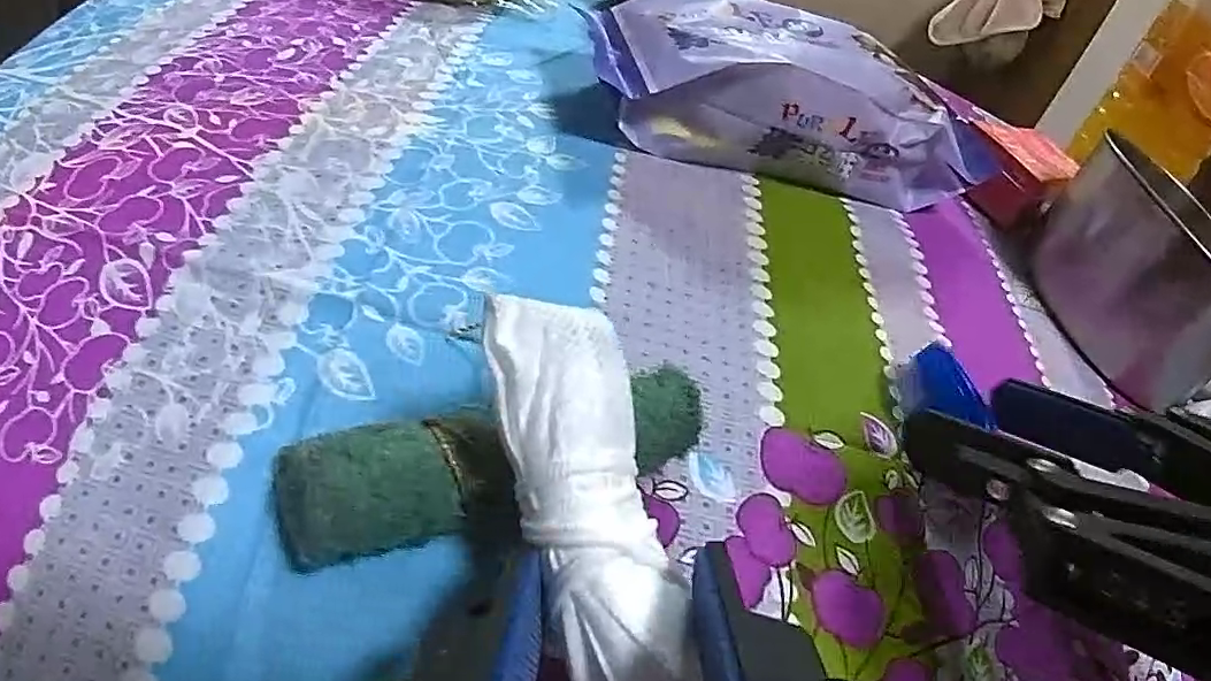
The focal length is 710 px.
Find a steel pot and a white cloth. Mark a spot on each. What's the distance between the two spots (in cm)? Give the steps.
Steel pot: at (1141, 276), depth ≈ 26.1 cm
White cloth: at (617, 598), depth ≈ 11.0 cm
Gap across the image ≈ 26.0 cm
Depth gap = 26.1 − 11.0 = 15.1 cm
Total distance = √(gap across the image² + depth gap²) = √(26.0² + 15.1²) = 30.1 cm
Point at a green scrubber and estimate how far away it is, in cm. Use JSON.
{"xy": [368, 490], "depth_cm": 12.2}
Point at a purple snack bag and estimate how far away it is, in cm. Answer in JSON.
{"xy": [732, 79], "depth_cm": 24.3}
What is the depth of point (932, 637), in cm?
16.6
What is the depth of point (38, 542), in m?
0.107
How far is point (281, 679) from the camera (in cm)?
11.3
